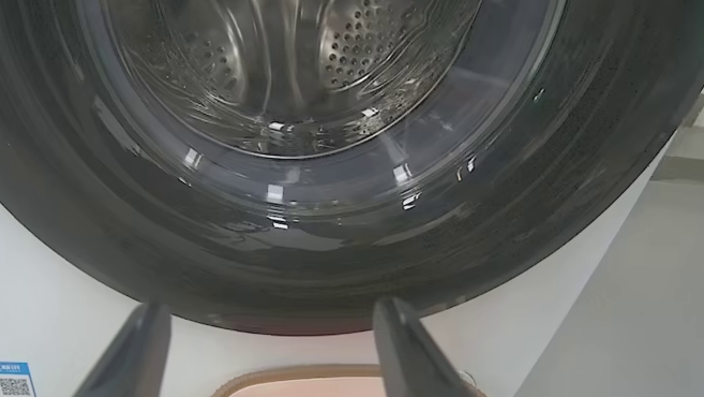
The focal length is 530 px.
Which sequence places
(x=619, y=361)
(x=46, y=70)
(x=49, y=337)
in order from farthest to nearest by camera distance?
(x=619, y=361)
(x=49, y=337)
(x=46, y=70)

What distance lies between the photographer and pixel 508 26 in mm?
402

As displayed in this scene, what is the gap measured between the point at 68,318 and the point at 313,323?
232mm

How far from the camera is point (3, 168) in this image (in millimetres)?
335

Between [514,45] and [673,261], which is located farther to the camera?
[673,261]

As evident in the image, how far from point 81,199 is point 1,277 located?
0.140 m

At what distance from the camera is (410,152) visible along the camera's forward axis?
460 mm

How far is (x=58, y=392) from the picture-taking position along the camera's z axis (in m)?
0.494

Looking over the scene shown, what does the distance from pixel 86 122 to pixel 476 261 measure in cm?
31.7

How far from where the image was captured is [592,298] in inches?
40.40

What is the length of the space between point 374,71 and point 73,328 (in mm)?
357

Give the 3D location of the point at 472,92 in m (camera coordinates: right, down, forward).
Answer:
(0.092, -0.080, 0.439)

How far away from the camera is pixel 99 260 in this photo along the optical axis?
0.381 m

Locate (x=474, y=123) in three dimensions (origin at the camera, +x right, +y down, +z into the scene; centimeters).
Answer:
(9.7, -5.8, 45.2)

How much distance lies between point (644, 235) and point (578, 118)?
105.0 cm

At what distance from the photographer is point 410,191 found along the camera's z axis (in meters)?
0.451

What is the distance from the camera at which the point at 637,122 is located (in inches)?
15.68

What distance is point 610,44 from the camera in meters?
0.379

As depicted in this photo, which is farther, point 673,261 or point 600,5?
point 673,261

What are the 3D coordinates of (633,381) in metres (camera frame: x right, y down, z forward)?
(0.440, 0.289, 0.850)

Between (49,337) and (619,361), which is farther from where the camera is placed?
(619,361)

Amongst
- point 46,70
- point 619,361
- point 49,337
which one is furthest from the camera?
point 619,361

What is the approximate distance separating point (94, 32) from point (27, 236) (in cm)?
17.6
